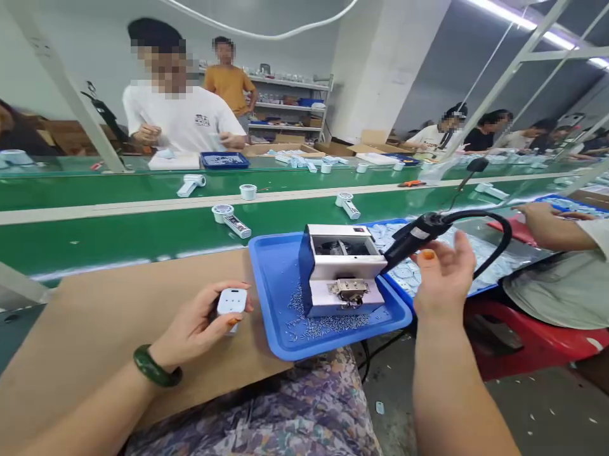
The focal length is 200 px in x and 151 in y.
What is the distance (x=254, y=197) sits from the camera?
2.433 feet

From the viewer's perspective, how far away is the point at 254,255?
1.509ft

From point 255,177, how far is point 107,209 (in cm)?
63.3

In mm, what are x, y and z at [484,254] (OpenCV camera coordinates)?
(491, 97, 545)

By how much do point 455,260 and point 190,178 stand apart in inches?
34.22

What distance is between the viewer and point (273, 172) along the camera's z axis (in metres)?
1.093

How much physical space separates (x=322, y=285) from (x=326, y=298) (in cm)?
2.9

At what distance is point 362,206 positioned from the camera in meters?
4.540

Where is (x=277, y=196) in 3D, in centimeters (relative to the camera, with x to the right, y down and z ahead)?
(-10.4, -16.0, 77.6)

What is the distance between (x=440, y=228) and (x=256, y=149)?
164.6 cm

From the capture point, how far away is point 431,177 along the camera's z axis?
3.635 feet

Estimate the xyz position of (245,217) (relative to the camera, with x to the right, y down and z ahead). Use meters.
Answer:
(-0.225, -0.055, 0.759)

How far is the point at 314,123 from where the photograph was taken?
11.725 feet

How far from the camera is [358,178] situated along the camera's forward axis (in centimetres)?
126.8

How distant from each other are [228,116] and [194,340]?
4.883ft

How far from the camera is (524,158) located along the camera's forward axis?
89.26 inches

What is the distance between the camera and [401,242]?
11.97 inches

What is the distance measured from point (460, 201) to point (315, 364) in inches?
53.82
